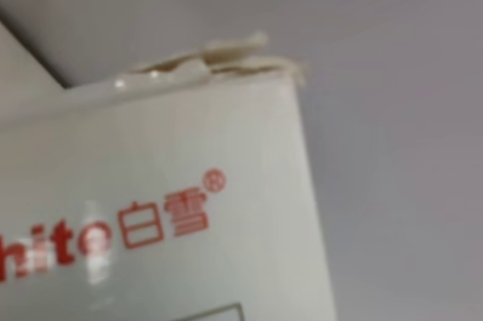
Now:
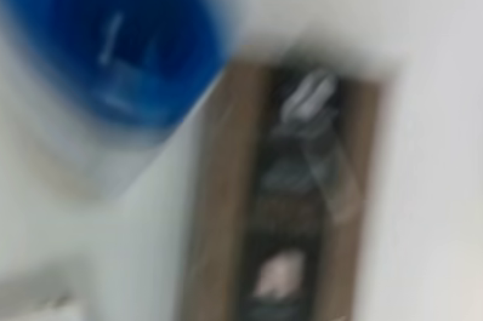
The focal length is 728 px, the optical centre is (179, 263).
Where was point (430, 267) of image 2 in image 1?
out of view
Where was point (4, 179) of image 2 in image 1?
out of view
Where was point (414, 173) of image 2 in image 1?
out of view
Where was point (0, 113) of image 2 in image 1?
out of view
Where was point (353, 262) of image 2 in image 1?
out of view
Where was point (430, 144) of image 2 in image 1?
out of view
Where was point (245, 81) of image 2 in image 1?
out of view
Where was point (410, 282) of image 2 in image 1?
out of view
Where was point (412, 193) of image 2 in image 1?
out of view
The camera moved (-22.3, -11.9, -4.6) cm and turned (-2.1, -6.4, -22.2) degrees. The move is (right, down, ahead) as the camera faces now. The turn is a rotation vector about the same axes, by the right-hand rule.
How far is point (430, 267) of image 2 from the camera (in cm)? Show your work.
In image 1: out of view, so can't triangulate
Estimated depth ~ 35.7 cm
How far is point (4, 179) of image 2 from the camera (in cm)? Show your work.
In image 1: out of view, so can't triangulate
Estimated depth ~ 31.1 cm
